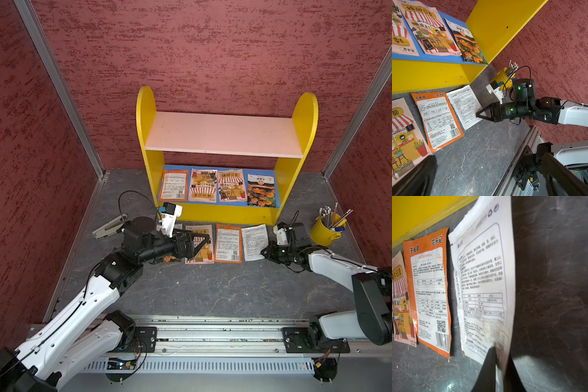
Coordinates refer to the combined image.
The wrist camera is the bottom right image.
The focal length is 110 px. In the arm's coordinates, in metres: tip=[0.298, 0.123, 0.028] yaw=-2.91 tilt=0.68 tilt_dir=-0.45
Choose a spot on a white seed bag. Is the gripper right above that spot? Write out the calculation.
White seed bag: pixel (483, 277)
Going straight down, the gripper lands at: (507, 345)
Offset right in the image ≈ -0.017 m
Offset up in the image ≈ 0.063 m
Image right, in the arm's axes = (cos(yaw), sin(yaw)) = (cos(-2.91), sin(-2.91)) = (-0.973, -0.230)
Image up, in the arm's axes = (-sin(yaw), cos(yaw)) = (0.230, -0.973)
Move = offset right × image right + offset up × image up = -0.017 × (-0.973, -0.230) + 0.063 × (0.230, -0.973) = (0.031, -0.057) m
Target = tip + move = (0.298, 0.123) + (0.031, -0.057) = (0.329, 0.066) m
Length of the move = √(0.031² + (-0.057)²) = 0.065 m
Lined up (within 0.02 m)? 0.065 ≥ 0.02, so no
